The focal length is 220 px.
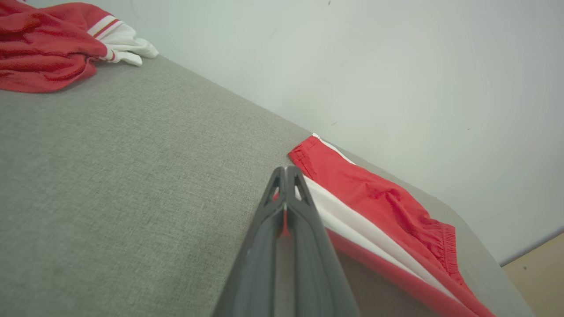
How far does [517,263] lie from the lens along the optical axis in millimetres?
1025

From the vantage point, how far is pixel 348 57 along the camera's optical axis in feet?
1.82

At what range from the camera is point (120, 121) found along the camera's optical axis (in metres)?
0.23

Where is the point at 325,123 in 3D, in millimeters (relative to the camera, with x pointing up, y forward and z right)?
(139, 662, 134)

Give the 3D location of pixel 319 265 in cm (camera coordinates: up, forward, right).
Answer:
(-2.8, 6.2, 1.1)

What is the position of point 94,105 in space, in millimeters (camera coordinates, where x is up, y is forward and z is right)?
(70, 225, -205)

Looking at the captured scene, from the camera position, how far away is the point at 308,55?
1.823ft

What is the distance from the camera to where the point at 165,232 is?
0.17 meters

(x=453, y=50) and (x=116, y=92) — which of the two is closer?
(x=116, y=92)

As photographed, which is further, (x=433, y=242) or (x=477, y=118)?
(x=477, y=118)

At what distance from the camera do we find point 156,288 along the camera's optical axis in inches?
5.76

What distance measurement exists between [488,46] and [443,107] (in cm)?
17.8

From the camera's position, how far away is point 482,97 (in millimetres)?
597

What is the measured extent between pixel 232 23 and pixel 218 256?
55.7cm

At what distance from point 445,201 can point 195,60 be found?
1.00 meters

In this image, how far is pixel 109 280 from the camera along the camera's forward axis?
0.14 meters

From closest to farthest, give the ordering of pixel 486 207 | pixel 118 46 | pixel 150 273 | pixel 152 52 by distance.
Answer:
pixel 150 273
pixel 118 46
pixel 152 52
pixel 486 207

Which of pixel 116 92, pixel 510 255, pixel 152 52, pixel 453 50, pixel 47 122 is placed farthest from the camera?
pixel 510 255

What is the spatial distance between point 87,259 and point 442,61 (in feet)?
2.55

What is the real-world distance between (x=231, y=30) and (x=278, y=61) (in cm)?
14.0

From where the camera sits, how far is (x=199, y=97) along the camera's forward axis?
0.35m

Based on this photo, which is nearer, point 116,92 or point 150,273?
point 150,273

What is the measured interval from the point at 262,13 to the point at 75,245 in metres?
0.57
